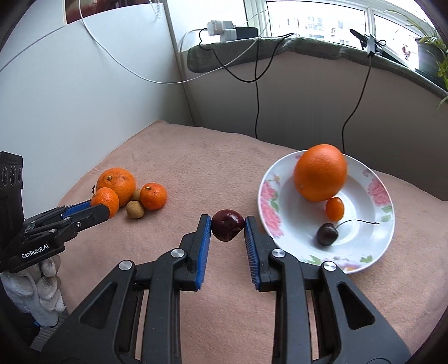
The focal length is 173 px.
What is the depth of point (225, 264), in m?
0.17
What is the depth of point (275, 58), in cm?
30.7
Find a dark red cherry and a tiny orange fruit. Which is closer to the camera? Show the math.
Dark red cherry: pixel (228, 229), depth ~ 11.2 cm
Tiny orange fruit: pixel (335, 208), depth ~ 16.5 cm
Depths: 11.2 < 16.5
Closer to the camera: dark red cherry
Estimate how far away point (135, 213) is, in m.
0.22
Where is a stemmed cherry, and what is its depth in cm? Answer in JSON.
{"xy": [327, 234], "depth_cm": 14.9}
